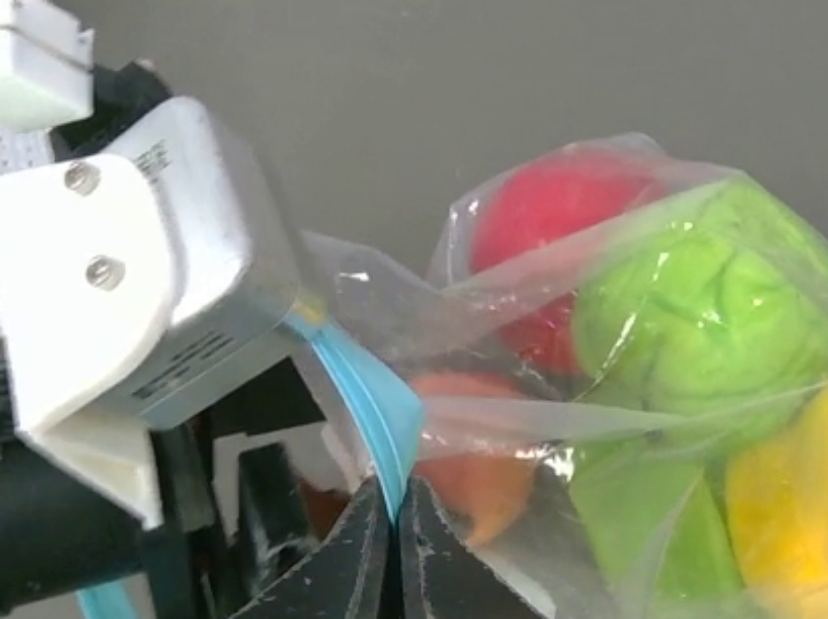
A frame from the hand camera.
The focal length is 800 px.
To drag the red fruit at (575, 187) away from the green fruit at (707, 322), should I pull it leftward in the picture? Answer: yes
If the red fruit at (575, 187) were pushed sideways until it fit snugly against the green fruit at (707, 322), which way would it travel in the photo, right or left? Answer: right
